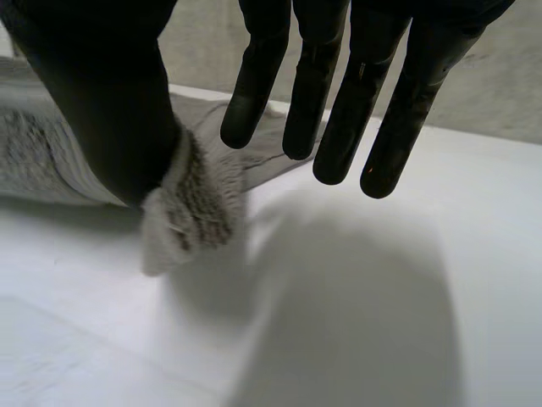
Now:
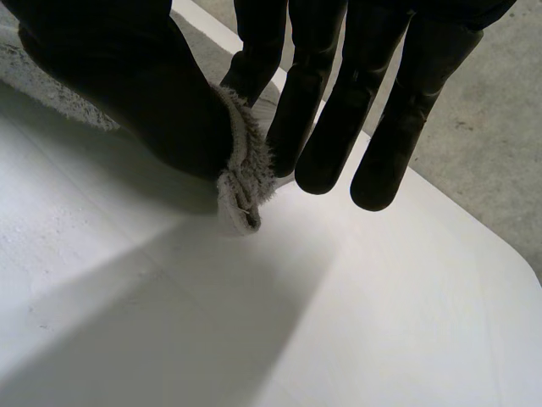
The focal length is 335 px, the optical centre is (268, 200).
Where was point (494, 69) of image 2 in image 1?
[518, 31]
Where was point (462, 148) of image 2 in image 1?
[514, 127]
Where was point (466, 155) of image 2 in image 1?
[522, 133]
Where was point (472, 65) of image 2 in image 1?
[492, 37]
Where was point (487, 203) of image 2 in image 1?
out of view
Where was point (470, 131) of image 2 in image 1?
[516, 106]
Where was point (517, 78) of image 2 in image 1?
out of view
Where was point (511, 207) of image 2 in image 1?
out of view
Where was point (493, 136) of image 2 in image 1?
out of view
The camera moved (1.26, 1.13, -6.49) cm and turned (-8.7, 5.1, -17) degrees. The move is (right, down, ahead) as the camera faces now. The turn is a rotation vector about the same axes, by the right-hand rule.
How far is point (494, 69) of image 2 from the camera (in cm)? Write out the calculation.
In image 1: (518, 31)
Lens distortion: small
With the camera's turn undone = (518, 31) rotated by (8.7, -5.1, 17) degrees = (535, 57)
Disparity in x = 535 - 494 = 41 px
Pixels from centre = 535 - 268 = 267 px
Depth = (focal length * move right - pixels from centre * move ahead) / disparity = (335 * 1.26 - 267 * (-6.49)) / 41 = (422.1 - (-1732.83)) / 41 = 2154.93 / 41 = 52.6 cm
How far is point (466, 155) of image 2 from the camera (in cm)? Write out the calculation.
In image 1: (522, 133)
Lens distortion: small
With the camera's turn undone = (522, 133) rotated by (8.7, -5.1, 17) degrees = (499, 156)
Disparity in x = 499 - 466 = 33 px
Pixels from centre = 499 - 268 = 231 px
Depth = (focal length * move right - pixels from centre * move ahead) / disparity = (335 * 1.26 - 231 * (-6.49)) / 33 = (422.1 - (-1499.19)) / 33 = 1921.29 / 33 = 58.2 cm
